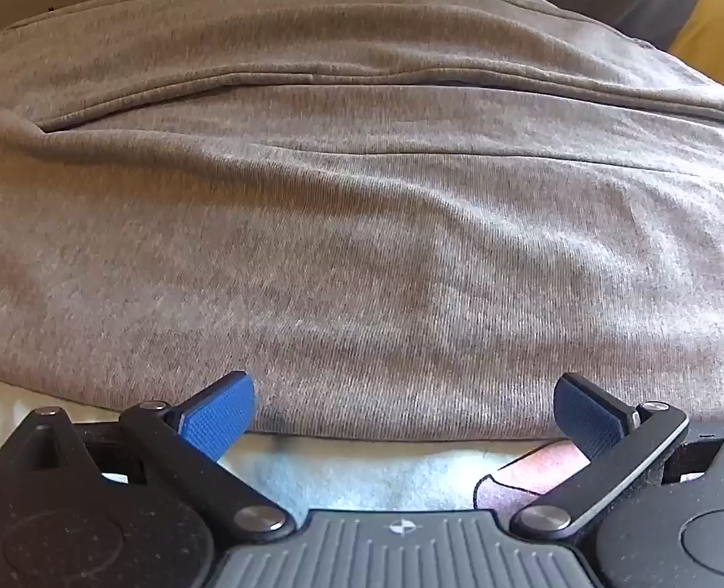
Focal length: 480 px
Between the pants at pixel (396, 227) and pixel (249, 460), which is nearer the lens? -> pixel (249, 460)
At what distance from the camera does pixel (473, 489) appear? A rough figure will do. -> approximately 17 cm
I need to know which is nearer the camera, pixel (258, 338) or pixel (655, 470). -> pixel (655, 470)
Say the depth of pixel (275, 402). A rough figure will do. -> approximately 18 cm
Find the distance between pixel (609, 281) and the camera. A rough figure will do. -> approximately 20 cm
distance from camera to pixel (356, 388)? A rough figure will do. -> approximately 18 cm
